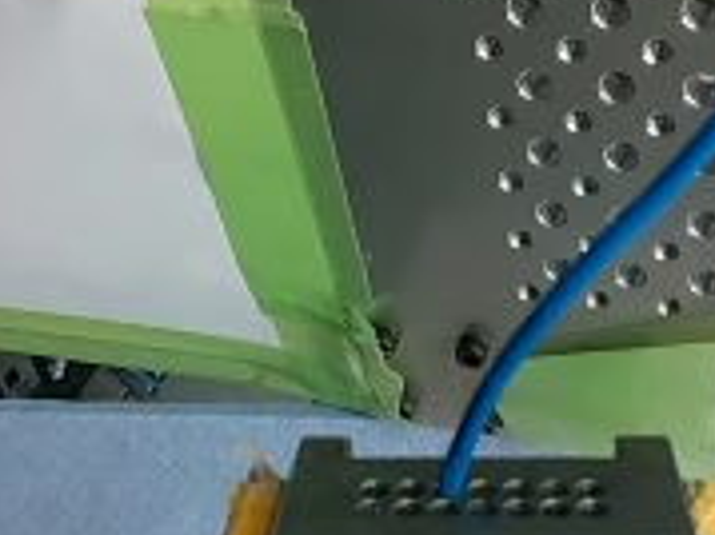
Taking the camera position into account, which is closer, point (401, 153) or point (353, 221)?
point (401, 153)

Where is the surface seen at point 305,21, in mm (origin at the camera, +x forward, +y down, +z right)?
(309, -61, -13)

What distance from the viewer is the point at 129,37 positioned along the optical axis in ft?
1.093

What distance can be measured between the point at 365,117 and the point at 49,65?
0.094 m

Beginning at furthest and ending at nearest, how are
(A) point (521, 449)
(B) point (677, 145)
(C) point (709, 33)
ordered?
(A) point (521, 449)
(B) point (677, 145)
(C) point (709, 33)

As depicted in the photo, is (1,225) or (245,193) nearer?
(245,193)

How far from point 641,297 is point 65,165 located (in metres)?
0.179

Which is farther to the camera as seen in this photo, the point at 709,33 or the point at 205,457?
the point at 205,457

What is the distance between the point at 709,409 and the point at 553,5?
12.8 cm

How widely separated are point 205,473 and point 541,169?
0.629ft

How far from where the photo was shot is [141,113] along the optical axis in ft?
1.157

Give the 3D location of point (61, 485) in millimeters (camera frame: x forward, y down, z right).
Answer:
(456, 82, -110)

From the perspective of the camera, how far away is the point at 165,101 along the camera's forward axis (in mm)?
346

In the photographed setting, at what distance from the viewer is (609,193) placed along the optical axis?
30.9 centimetres

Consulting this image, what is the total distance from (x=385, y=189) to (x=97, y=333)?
0.512 feet

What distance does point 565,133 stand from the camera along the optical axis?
0.302 metres

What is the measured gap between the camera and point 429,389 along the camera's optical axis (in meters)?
0.390

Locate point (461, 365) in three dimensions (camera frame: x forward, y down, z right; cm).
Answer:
(37.1, 3.0, 3.2)

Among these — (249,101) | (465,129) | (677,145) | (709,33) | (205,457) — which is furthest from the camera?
(205,457)

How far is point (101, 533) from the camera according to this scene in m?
0.465

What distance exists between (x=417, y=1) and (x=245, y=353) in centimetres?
16.8

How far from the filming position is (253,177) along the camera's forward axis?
355 mm

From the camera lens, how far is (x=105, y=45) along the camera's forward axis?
1.111ft
